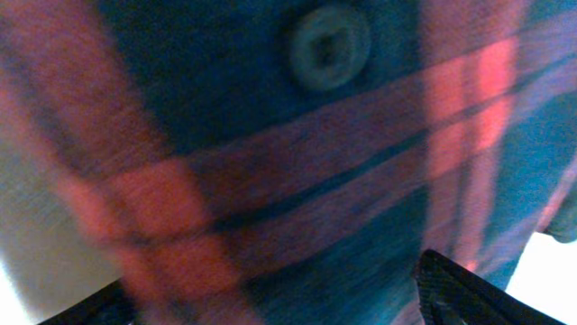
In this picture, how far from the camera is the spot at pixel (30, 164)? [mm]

66

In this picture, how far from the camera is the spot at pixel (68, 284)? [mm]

81

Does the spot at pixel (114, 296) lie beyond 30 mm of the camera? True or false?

true

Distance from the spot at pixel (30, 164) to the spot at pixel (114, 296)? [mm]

35

